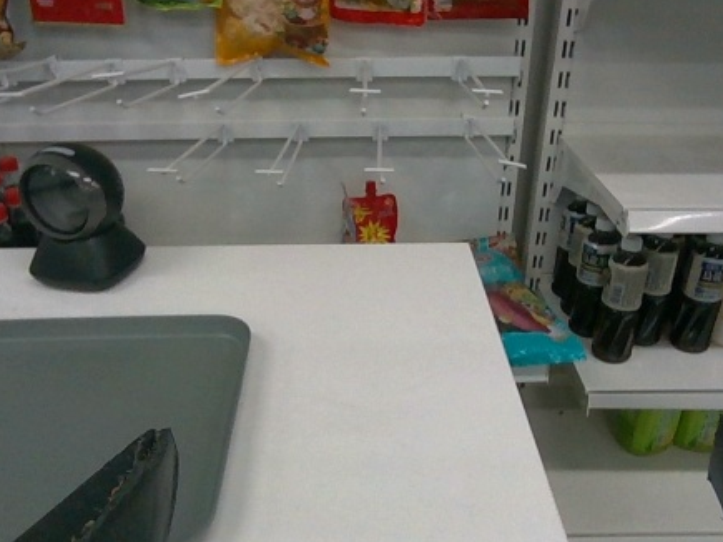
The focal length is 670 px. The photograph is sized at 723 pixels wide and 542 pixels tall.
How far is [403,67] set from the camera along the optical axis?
1079mm

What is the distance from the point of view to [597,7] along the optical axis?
1.058 metres

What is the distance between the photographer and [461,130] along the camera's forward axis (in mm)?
1131

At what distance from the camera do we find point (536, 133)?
1.157m

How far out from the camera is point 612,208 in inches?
35.20

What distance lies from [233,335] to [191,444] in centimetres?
13.1

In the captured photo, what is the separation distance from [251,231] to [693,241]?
739 mm

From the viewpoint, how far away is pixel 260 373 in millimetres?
537

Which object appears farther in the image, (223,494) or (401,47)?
(401,47)

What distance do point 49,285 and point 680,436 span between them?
1065mm

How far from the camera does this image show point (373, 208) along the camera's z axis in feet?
3.752

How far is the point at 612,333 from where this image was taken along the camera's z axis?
3.386 feet

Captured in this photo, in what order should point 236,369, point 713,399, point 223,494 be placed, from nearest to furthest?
1. point 223,494
2. point 236,369
3. point 713,399

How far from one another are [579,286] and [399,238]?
0.331 metres

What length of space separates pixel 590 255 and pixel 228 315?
65.5 centimetres

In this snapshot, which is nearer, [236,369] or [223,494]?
[223,494]

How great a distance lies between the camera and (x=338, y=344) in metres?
0.573

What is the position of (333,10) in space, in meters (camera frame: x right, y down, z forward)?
(-0.042, -0.390, 1.018)

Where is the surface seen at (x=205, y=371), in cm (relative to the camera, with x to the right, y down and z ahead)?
(-12.4, 8.0, 53.4)

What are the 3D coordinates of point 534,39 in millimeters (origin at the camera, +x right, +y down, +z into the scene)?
(280, -376, 1089)

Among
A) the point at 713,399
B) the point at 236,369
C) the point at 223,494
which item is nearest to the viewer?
the point at 223,494

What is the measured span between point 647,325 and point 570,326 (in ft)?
0.405

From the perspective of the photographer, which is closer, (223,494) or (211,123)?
(223,494)
